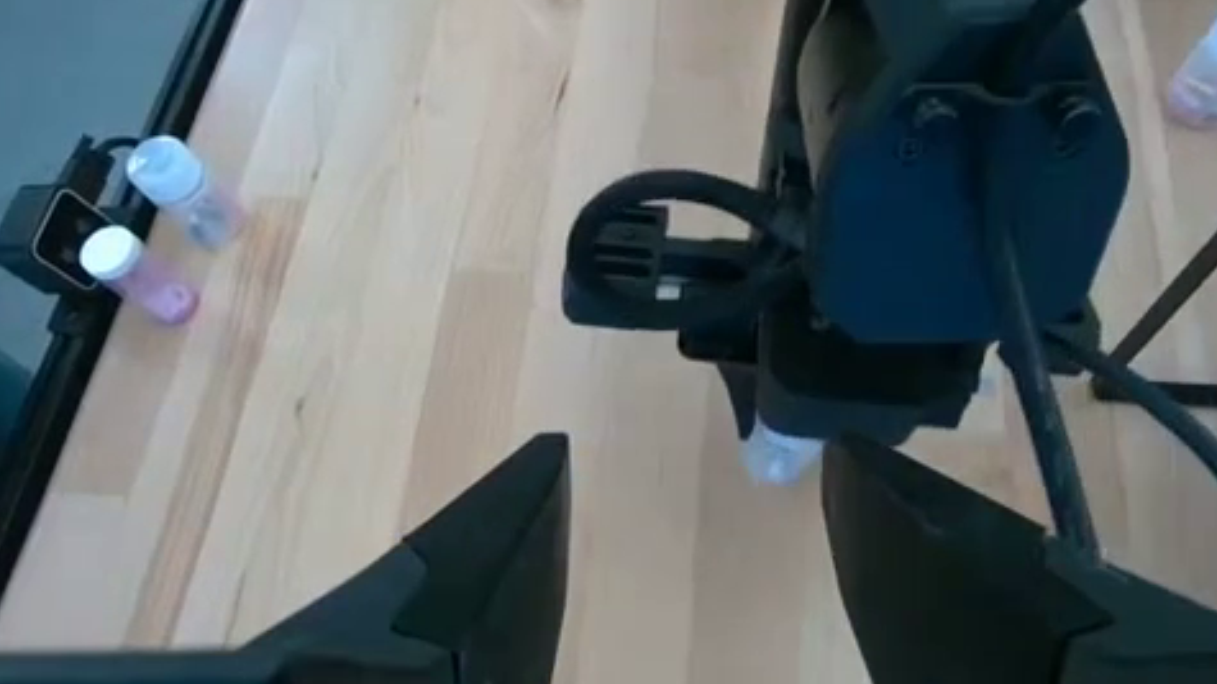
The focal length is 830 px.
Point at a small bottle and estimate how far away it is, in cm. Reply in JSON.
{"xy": [114, 257], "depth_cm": 39.9}
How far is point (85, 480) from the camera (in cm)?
41.8
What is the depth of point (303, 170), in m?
0.49
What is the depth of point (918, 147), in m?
0.16
